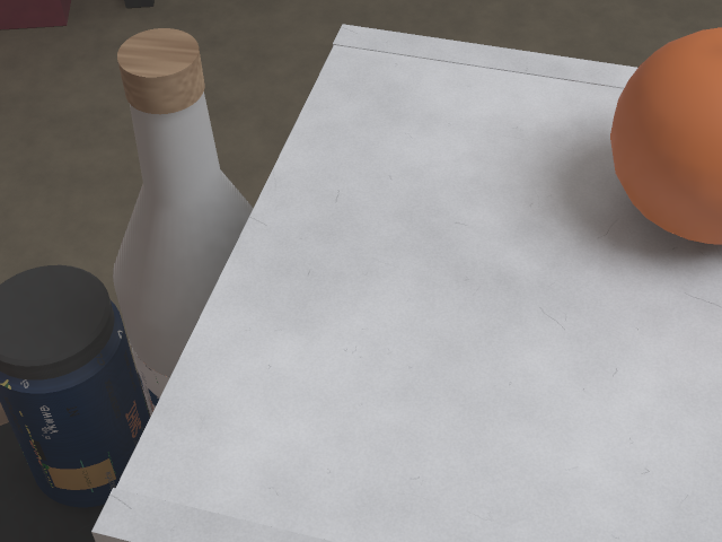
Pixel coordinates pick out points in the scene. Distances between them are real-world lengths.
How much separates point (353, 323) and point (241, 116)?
1.532 metres

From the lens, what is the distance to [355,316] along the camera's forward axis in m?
0.347

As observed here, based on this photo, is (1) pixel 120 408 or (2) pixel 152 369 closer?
(2) pixel 152 369

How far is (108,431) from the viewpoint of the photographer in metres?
0.572

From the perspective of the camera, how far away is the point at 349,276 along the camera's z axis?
0.358m

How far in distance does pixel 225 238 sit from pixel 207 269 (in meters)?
0.015

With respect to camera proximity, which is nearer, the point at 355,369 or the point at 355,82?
the point at 355,369

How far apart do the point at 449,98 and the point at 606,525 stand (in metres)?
0.186

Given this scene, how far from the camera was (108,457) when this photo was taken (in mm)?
585

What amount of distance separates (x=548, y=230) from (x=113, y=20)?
5.915 feet

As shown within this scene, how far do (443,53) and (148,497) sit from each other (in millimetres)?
221

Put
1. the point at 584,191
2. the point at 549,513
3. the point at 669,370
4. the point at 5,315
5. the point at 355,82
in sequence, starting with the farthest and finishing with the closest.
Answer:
the point at 5,315
the point at 355,82
the point at 584,191
the point at 669,370
the point at 549,513

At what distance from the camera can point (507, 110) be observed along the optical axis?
414mm

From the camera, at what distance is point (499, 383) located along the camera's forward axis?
328 mm

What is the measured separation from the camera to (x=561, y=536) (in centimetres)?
29.3

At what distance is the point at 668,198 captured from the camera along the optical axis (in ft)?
1.098

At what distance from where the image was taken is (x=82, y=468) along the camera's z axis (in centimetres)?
58.2

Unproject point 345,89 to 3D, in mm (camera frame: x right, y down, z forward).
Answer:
(-6, -70, 424)

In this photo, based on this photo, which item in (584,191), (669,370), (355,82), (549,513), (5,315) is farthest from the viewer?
(5,315)

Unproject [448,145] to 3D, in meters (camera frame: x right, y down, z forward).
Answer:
(0.032, -0.046, 0.401)

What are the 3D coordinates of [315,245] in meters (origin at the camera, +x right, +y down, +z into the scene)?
(-0.015, -0.009, 0.368)

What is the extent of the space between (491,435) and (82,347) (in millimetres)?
272

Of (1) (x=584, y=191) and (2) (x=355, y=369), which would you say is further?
(1) (x=584, y=191)
